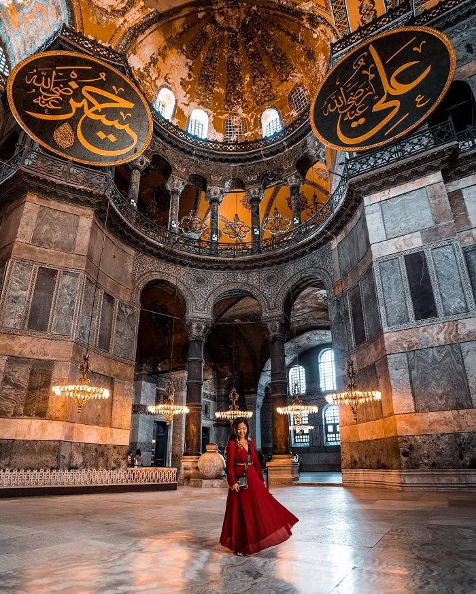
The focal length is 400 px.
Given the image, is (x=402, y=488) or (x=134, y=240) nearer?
(x=402, y=488)

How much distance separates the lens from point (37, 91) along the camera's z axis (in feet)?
36.6

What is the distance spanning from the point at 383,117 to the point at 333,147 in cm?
148

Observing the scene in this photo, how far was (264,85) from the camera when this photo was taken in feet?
55.8

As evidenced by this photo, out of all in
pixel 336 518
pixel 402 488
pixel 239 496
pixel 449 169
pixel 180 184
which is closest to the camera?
pixel 239 496

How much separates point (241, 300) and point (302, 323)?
4.45 m

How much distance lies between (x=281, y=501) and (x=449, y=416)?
12.7ft

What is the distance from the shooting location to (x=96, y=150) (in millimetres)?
11734

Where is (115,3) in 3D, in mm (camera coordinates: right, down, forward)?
(-4175, -9980, 13641)

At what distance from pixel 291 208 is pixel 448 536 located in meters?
13.2

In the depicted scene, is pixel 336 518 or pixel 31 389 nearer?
pixel 336 518

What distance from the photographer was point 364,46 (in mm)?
11750

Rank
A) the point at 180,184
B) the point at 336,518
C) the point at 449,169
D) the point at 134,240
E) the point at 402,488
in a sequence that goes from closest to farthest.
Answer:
the point at 336,518
the point at 402,488
the point at 449,169
the point at 134,240
the point at 180,184

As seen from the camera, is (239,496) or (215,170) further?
(215,170)

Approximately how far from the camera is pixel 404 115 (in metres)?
10.6

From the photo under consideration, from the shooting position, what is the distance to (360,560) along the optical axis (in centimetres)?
278

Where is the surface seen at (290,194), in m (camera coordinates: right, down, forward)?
(2.03, -3.94, 15.43)

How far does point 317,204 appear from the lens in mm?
16578

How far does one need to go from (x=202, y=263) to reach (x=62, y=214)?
16.6 ft

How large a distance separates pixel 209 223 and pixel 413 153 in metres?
9.31

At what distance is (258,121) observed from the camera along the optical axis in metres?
17.3

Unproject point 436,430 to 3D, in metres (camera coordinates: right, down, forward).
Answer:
(4.09, 2.75, 8.25)

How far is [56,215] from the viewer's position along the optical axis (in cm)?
1077
